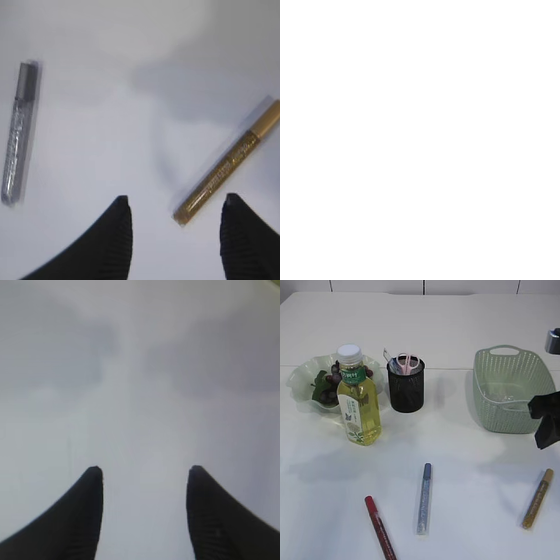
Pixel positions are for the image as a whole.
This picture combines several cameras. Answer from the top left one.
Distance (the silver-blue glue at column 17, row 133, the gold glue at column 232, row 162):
192 mm
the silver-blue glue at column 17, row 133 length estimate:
131 mm
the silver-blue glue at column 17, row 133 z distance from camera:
279 mm
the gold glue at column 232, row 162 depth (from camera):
248 mm
